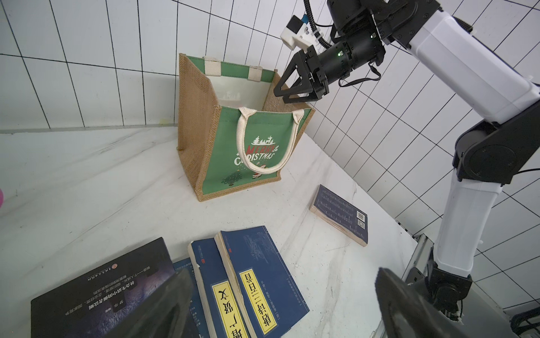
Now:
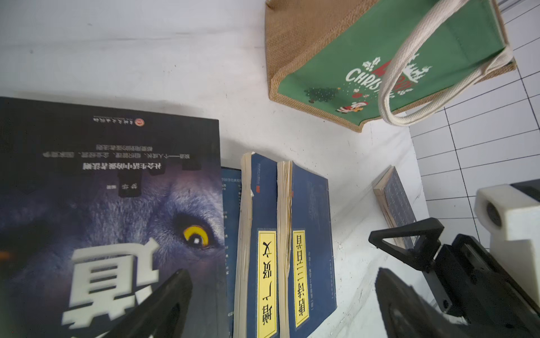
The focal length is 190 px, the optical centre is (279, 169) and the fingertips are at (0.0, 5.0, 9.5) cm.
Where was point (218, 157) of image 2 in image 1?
[169, 257]
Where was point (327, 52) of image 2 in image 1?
[213, 160]
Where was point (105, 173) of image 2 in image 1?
[102, 304]
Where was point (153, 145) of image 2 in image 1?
[126, 273]
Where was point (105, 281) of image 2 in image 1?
out of view
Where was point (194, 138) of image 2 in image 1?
[149, 255]
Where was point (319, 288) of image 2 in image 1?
[281, 302]
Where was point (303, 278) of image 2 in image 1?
[261, 300]
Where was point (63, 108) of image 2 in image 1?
[70, 284]
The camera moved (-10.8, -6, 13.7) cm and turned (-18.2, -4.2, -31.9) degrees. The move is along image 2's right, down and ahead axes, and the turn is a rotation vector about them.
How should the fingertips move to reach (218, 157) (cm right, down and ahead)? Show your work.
Same point in image 1: (169, 257)
Lens distortion: small
Corrected for the turn = (169, 257) rotated by (18.2, 4.2, 31.9) degrees = (179, 132)
Disparity in x = 179 - 218 = -39 px
Pixels from centre = 179 - 279 = -100 px
Depth = (focal length * move right - pixels from centre * move ahead) / disparity = (190 * (-10.8) - (-100) * 13.7) / (-39) = (-2052 - (-1370)) / (-39) = -682 / (-39) = 17.5 cm
Right of the camera = (x - centre x) * depth / focal length = (218 - 279) * 17.5 / 190 = -5.6 cm
Down from the camera = (y - centre y) * depth / focal length = (157 - 169) * 17.5 / 190 = -1.1 cm
Offset = (right, down, depth) - fingertips = (-5.6, -1.1, 17.5) - (0.0, 5.0, 9.5) = (-5.6, -6.1, 8.0) cm
Would the fingertips close on that exact spot? no
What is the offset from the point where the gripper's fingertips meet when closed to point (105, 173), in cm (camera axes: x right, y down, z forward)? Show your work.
Same point in image 1: (102, 304)
Lens distortion: small, but non-square pixels can throw off triangulation
Depth: about 13.8 cm
Right of the camera = (x - centre x) * depth / focal length = (105 - 279) * 13.8 / 190 = -12.6 cm
Down from the camera = (y - centre y) * depth / focal length = (173 - 169) * 13.8 / 190 = 0.3 cm
Offset = (right, down, depth) - fingertips = (-12.6, 0.3, 13.8) - (0.0, 5.0, 9.5) = (-12.6, -4.7, 4.3) cm
Would the fingertips close on that exact spot? no
